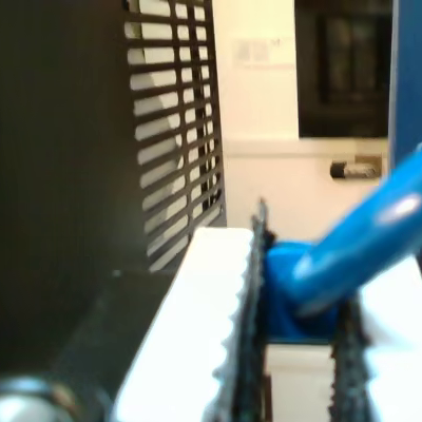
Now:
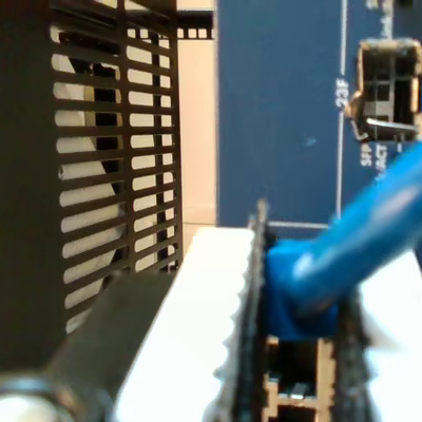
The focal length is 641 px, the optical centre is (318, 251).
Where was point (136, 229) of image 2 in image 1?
[191, 162]
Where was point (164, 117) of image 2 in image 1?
[203, 52]
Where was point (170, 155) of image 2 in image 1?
[210, 89]
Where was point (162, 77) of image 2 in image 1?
[199, 12]
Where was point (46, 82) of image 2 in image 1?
[121, 26]
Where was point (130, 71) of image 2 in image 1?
[177, 8]
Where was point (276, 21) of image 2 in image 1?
out of view
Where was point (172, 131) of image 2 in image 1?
[211, 65]
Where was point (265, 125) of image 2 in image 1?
out of view
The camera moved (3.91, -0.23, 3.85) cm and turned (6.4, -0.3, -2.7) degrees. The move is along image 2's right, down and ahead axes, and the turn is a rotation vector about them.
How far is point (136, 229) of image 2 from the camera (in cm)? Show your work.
Same point in image 1: (191, 162)
Lens distortion: small
Corrected for the turn = (191, 162) rotated by (-6.4, 0.3, 2.7) degrees = (198, 228)
Disparity in x = 198 - 136 = 62 px
Pixels from centre = 198 - 318 = -120 px
Depth = (focal length · move right - pixels from centre · move ahead) / disparity = (641 · 3.91 - (-120) · 3.85) / 62 = (2506.31 - (-462)) / 62 = 2968.31 / 62 = 47.9 cm
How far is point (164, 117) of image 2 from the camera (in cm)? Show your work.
Same point in image 1: (203, 52)
Lens distortion: small
Corrected for the turn = (203, 52) rotated by (-6.4, 0.3, 2.7) degrees = (217, 123)
Disparity in x = 217 - 164 = 53 px
Pixels from centre = 217 - 318 = -101 px
Depth = (focal length · move right - pixels from centre · move ahead) / disparity = (641 · 3.91 - (-101) · 3.85) / 53 = (2506.31 - (-388.85)) / 53 = 2895.16 / 53 = 54.6 cm
